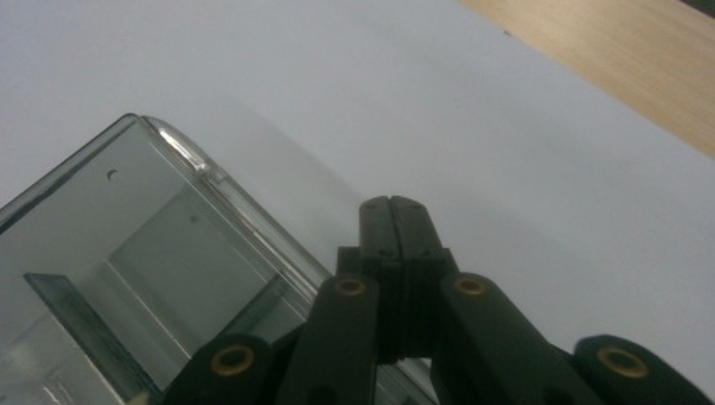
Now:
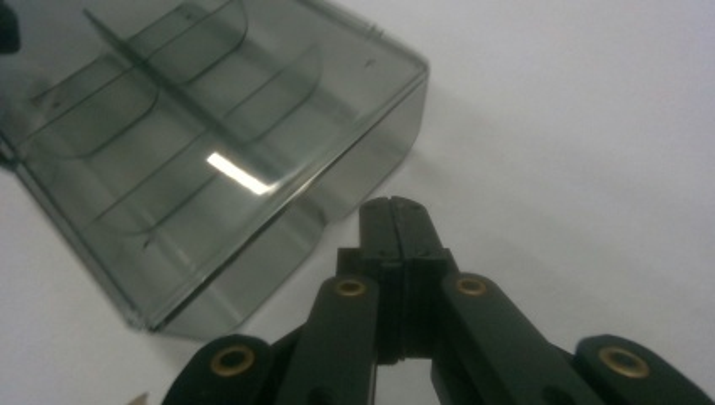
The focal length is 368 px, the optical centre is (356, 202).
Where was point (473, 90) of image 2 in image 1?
out of view
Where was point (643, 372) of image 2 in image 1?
on the gripper
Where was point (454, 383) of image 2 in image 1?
on the gripper
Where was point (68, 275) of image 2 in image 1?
out of view
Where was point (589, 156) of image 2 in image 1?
out of view
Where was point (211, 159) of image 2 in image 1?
out of view
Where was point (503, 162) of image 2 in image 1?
out of view
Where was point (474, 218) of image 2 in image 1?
out of view
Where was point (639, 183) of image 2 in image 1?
out of view
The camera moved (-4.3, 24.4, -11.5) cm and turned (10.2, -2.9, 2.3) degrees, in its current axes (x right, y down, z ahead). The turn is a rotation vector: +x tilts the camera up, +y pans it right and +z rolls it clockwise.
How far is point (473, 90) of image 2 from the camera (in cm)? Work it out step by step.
Match in image 1: out of view, so can't triangulate
Estimated depth ≈ 18.8 cm
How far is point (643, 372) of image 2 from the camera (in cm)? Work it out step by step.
Match in image 1: it moves with the camera, so can't triangulate
Estimated depth ≈ 5.2 cm
